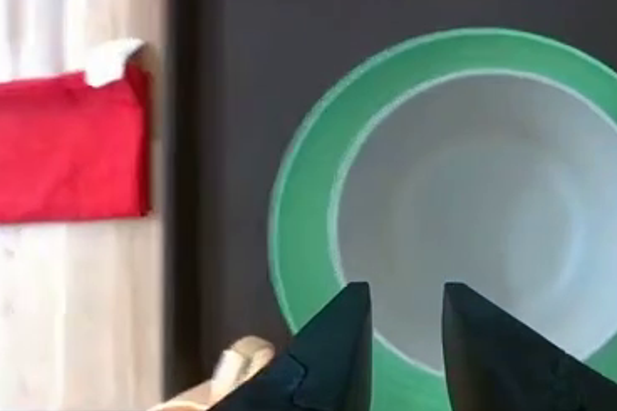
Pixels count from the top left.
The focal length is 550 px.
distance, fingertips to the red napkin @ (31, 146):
0.434 m.
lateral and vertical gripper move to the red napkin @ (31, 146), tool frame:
Left by 0.280 m / down by 0.039 m.
